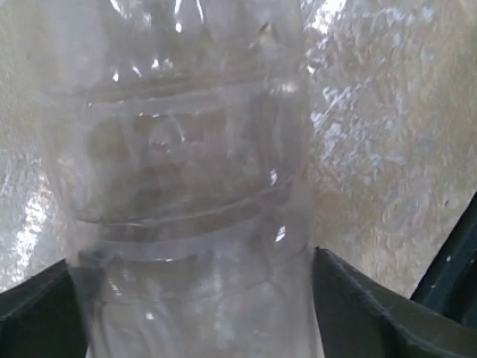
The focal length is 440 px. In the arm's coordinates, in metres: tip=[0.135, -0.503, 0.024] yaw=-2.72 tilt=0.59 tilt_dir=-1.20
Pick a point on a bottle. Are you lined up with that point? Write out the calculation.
Bottle: pixel (157, 11)
Going straight down, the gripper lands at: (204, 254)
Gap right in the picture ≈ -0.013 m
Gap up in the picture ≈ 0.076 m
Picture right, in the arm's axes = (cos(yaw), sin(yaw)) = (cos(-2.72), sin(-2.72)) = (-0.912, -0.409)
Picture up, in the arm's axes = (-sin(yaw), cos(yaw)) = (0.409, -0.912)
Move = gap right × picture right + gap up × picture up = -0.013 × (-0.912, -0.409) + 0.076 × (0.409, -0.912) = (0.043, -0.064) m
Goal = tip + move = (0.135, -0.503) + (0.043, -0.064) = (0.178, -0.567) m
Distance to move = √(0.043² + (-0.064)²) = 0.077 m
Lined up (within 0.02 m)? 0.077 ≥ 0.02, so no
